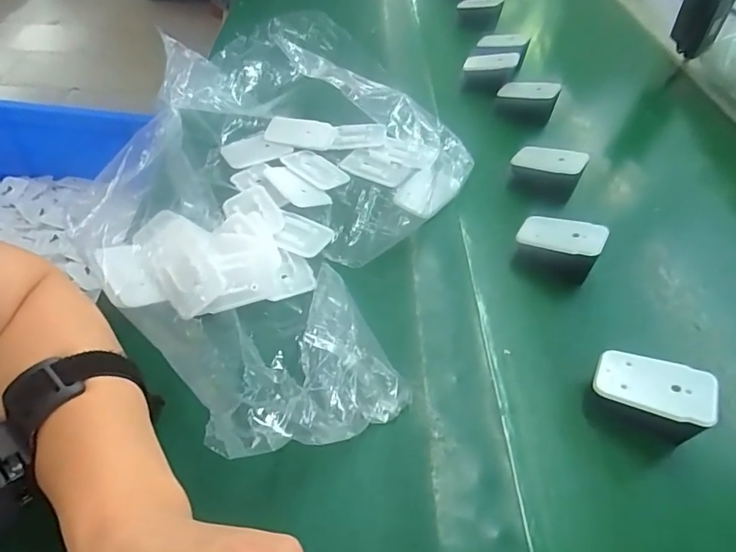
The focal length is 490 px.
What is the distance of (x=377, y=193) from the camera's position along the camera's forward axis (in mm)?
473

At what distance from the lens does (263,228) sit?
0.407 m

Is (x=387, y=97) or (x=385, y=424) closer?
(x=385, y=424)

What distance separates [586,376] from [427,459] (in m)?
0.141

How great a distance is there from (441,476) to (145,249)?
287 mm

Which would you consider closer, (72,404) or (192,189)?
(72,404)

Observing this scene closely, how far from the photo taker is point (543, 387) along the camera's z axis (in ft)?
1.172

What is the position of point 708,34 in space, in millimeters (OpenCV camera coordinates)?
(419, -298, 607)

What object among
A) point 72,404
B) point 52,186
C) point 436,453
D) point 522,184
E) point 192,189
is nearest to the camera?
point 72,404

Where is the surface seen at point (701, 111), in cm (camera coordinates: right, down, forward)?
(41.6, -20.5, 61.6)

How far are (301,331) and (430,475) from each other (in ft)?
0.435

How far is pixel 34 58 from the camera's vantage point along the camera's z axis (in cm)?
185.6

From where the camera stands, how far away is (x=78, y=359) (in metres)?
0.266

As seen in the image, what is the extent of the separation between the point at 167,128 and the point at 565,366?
356 mm

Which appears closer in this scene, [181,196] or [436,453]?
[436,453]

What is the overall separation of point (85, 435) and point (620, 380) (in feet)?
1.052

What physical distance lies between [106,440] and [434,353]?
21.5 centimetres

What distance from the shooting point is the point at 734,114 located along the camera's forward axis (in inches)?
23.07

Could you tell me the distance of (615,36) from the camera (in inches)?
36.27

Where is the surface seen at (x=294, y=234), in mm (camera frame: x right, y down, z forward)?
(-64, -36, 418)

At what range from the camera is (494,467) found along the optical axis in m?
0.302

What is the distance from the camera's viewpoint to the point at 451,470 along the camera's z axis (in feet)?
0.991

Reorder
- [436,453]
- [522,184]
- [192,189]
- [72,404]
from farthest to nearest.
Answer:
[522,184], [192,189], [436,453], [72,404]
